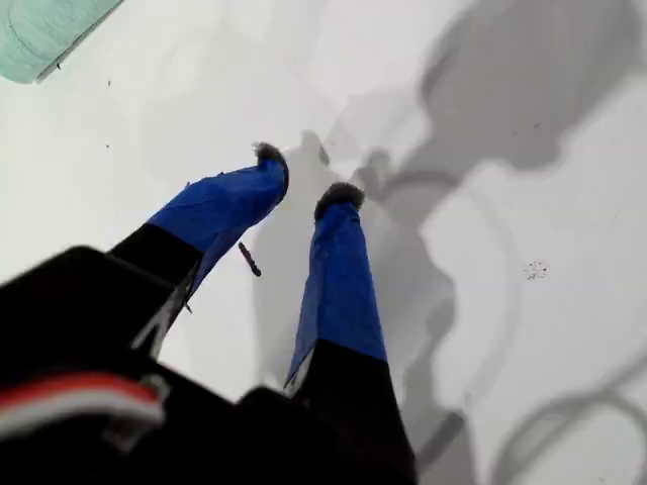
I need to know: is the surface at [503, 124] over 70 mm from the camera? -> yes
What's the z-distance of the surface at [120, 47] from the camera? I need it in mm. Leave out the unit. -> 233
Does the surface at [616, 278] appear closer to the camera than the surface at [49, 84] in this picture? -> yes
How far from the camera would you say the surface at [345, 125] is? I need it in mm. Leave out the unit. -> 193
